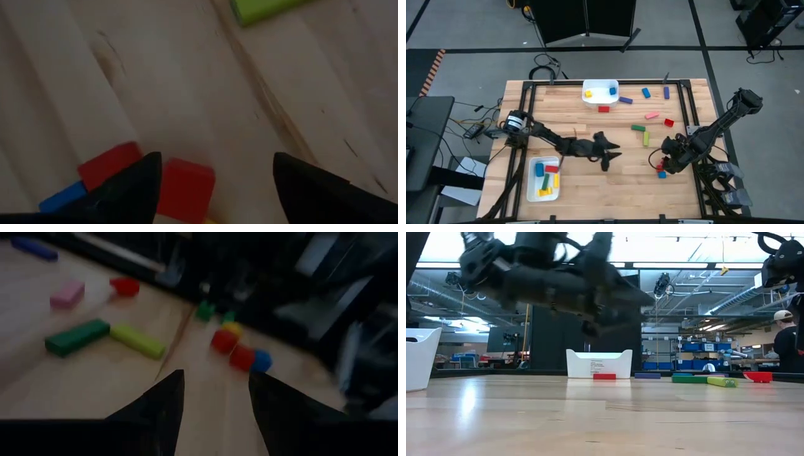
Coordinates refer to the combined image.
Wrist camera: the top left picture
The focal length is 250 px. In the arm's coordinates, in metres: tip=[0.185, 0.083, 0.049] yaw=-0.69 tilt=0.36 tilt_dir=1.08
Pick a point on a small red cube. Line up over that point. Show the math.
Small red cube: at (187, 192)
Spot straight below the gripper: (217, 145)
Offset right in the picture: about -0.017 m
Offset up in the picture: about -0.023 m
Picture right, in the arm's axes = (cos(yaw), sin(yaw)) = (cos(-0.69), sin(-0.69)) = (0.771, -0.637)
Picture up, in the arm's axes = (-sin(yaw), cos(yaw)) = (0.637, 0.771)
Move = offset right * picture right + offset up * picture up = -0.017 * (0.771, -0.637) + (-0.023) * (0.637, 0.771) = (-0.028, -0.007) m
Goal = tip + move = (0.185, 0.083) + (-0.028, -0.007) = (0.157, 0.076) m
Distance to move = sqrt((-0.028)^2 + (-0.007)^2) = 0.029 m
Lined up before moving (within 0.02 m)? 0.029 >= 0.02, so no
